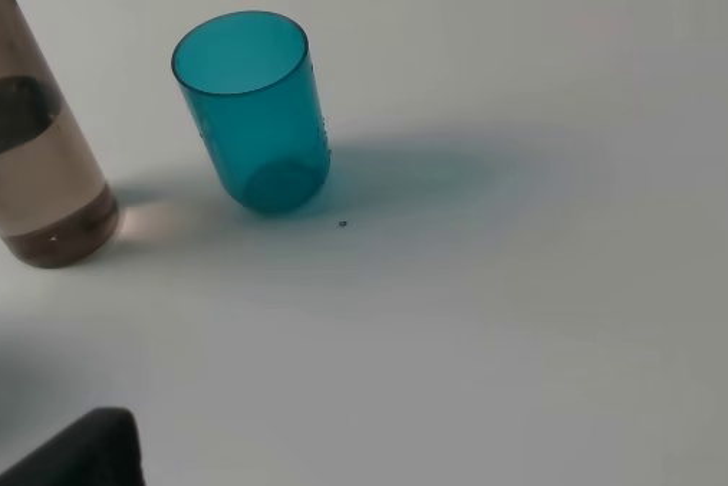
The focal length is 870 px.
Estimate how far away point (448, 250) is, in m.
0.47
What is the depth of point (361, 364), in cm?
42.5
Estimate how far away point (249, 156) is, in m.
0.46
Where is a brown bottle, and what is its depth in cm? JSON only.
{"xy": [52, 200], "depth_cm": 45.5}
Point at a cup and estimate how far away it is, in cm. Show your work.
Position in the image: (243, 63)
Edges: (223, 16), (304, 202)
Apparent span = √((304 - 223)² + (202 - 16)²) = 203 px
Physical span ≈ 10.9 cm
Depth = focal length · physical span / apparent span = 870 · 10.9 / 203 = 46.7 cm
